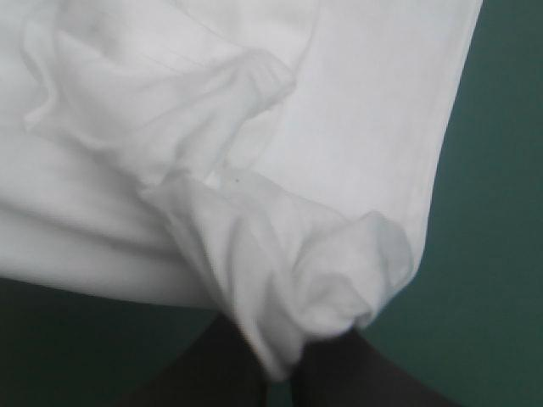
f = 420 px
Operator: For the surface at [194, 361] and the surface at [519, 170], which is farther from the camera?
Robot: the surface at [519, 170]
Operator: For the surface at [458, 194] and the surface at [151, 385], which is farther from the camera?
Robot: the surface at [458, 194]
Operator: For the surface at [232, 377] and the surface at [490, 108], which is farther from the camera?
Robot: the surface at [490, 108]
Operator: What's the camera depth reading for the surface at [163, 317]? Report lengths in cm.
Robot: roughly 22.0 centimeters
